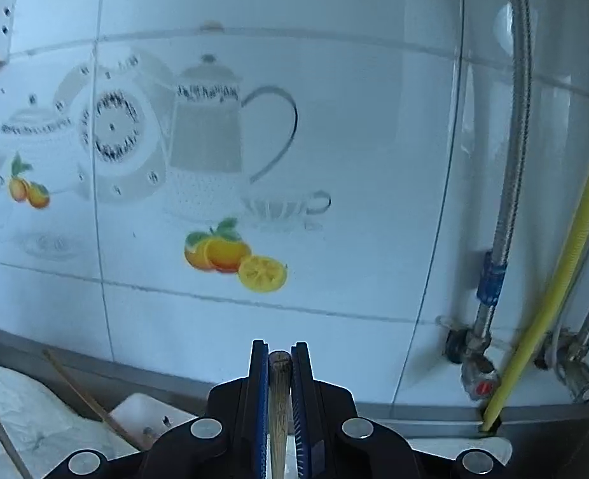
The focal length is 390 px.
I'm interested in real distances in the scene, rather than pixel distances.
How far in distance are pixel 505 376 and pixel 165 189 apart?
401 millimetres

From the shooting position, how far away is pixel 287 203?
0.34 meters

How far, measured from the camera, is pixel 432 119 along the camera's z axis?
1.004 ft

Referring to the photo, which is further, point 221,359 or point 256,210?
point 221,359

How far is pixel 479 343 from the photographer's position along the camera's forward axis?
325mm

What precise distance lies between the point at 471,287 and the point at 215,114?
0.28 metres

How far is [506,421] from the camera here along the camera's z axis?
0.37m

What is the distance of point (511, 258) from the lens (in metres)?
0.34

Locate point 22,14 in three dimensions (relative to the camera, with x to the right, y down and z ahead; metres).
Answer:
(-0.286, -0.247, 0.292)

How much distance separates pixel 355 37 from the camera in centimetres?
29.0

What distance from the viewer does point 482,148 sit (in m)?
0.31

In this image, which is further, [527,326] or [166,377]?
[166,377]

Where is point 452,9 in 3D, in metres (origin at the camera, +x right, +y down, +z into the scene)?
(0.137, -0.196, 0.273)

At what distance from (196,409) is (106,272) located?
0.18 m

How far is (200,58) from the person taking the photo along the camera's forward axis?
0.30 metres

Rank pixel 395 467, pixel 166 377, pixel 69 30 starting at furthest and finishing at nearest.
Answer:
pixel 166 377, pixel 69 30, pixel 395 467

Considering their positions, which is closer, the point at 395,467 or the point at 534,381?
the point at 395,467

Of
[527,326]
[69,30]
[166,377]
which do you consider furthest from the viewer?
[166,377]

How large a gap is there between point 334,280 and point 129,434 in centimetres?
23.9

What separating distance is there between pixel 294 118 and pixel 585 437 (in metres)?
0.54

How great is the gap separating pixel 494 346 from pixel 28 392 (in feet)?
1.89

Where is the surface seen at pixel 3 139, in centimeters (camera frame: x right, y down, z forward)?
(-32.2, -11.6, 33.8)

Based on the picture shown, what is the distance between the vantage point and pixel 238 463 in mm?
68
